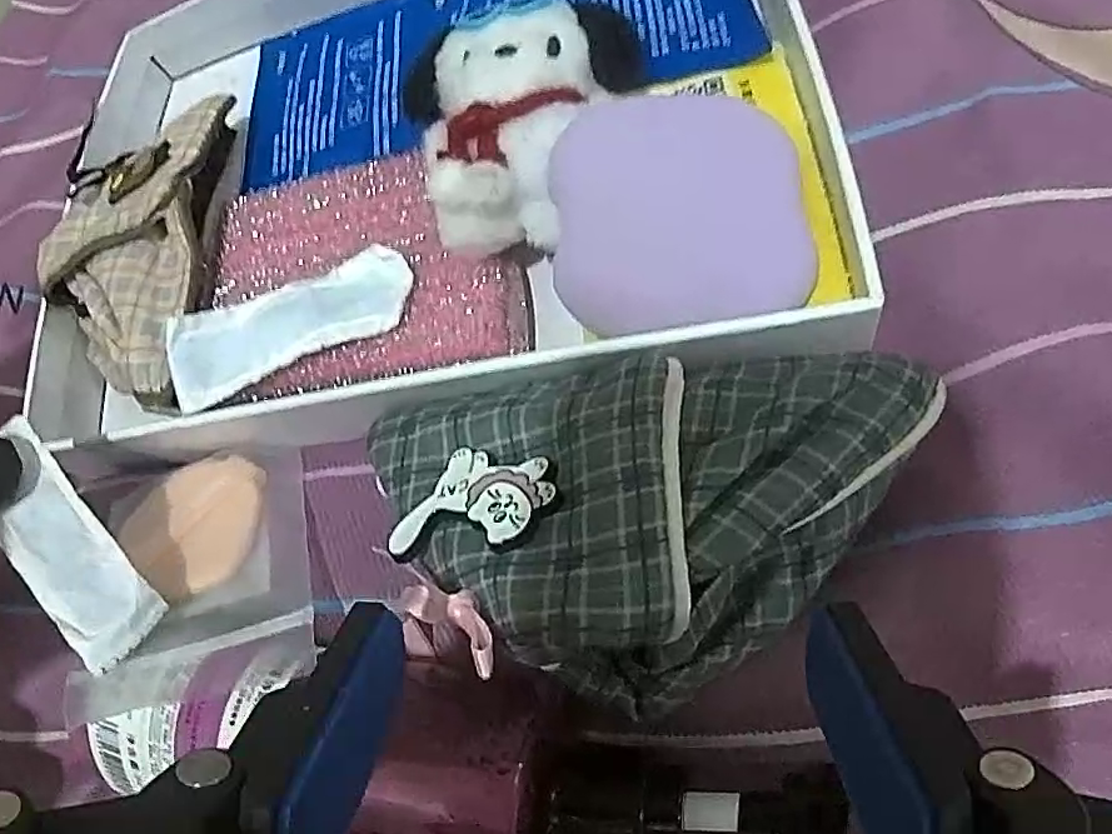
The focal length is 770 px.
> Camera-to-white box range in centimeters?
27.6
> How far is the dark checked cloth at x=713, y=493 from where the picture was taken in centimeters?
13.6
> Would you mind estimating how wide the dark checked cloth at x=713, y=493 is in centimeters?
6.5
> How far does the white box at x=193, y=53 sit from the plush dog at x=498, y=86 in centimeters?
19.4
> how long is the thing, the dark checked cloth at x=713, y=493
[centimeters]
9.1
